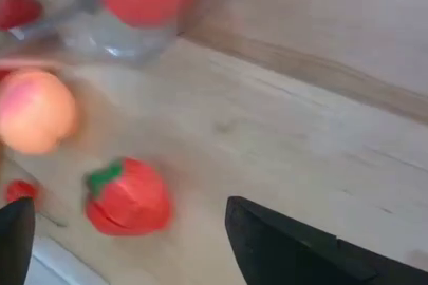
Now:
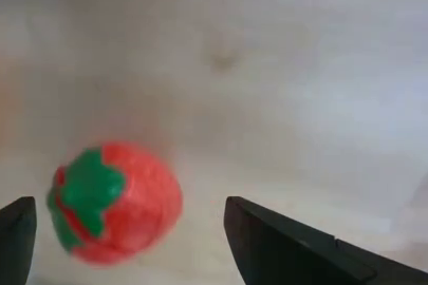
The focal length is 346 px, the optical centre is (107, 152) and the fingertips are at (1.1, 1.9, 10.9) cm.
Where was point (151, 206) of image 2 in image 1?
[141, 198]
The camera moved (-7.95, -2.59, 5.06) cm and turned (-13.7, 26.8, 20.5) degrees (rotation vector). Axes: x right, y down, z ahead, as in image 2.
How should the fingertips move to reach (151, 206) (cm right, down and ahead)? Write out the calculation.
Same point in image 1: (141, 198)
Lens distortion: small
Without the rotation = (141, 198) rotated by (13.7, -26.8, -20.5) degrees = (-24, 130)
Shift in x = -24 - 151 = -175 px
Pixels from centre = -24 - 107 = -131 px
Depth = (focal length * move right - pixels from centre * move ahead) / shift = (346 * (-7.95) - (-131) * 5.06) / (-175) = (-2750.7 - (-662.86)) / (-175) = -2087.84 / (-175) = 11.9 cm
Right of the camera = (x - centre x) * depth / focal length = (151 - 107) * 11.9 / 346 = 1.5 cm
Down from the camera = (y - centre y) * depth / focal length = (206 - 152) * 11.9 / 346 = 1.9 cm
Offset = (right, down, depth) - fingertips = (1.5, 1.9, 11.9) - (1.1, 1.9, 10.9) = (0.4, 0.0, 1.0) cm
Between the fingers? maybe
